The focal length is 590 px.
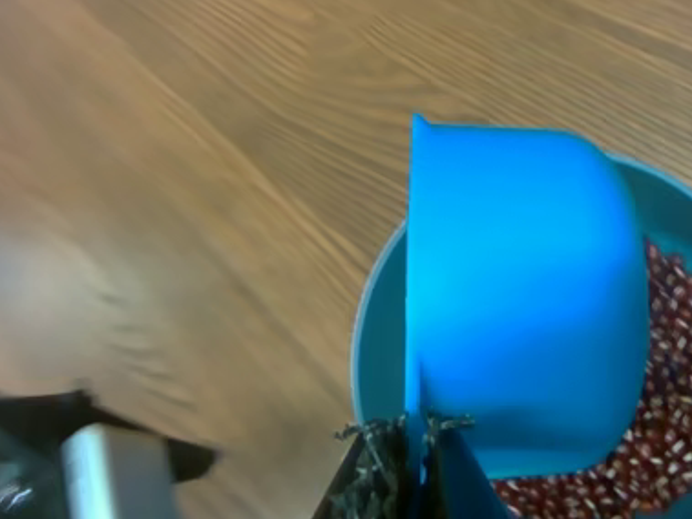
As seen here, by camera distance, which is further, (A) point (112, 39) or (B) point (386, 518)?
(A) point (112, 39)

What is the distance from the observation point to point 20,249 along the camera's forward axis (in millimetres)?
626

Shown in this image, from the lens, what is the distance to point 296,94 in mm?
464

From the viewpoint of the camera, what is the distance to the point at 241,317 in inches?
17.58

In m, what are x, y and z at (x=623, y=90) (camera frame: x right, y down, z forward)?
(0.161, -0.098, 0.321)

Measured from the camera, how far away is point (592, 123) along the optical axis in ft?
1.076

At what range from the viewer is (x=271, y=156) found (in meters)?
0.464

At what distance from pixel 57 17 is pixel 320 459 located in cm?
58.5

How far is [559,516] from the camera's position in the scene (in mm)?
244

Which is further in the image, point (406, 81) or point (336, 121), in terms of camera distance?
point (336, 121)

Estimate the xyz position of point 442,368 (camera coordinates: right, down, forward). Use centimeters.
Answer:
(1.7, 1.9, 10.3)

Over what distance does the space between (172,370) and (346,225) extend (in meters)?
0.180

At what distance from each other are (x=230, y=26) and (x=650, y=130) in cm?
36.9

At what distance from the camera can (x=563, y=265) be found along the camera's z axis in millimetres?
105

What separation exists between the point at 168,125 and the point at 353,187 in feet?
0.703

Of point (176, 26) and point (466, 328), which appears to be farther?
point (176, 26)

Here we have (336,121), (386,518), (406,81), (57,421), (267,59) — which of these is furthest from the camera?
(267,59)

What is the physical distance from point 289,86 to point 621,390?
16.04 inches

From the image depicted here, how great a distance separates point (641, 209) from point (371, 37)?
27.1 cm

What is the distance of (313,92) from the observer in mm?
455

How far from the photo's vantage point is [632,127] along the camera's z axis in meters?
0.314

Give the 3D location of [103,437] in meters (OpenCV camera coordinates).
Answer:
(-0.064, 0.047, 0.170)

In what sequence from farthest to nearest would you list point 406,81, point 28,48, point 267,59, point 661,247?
point 28,48 > point 267,59 > point 406,81 > point 661,247
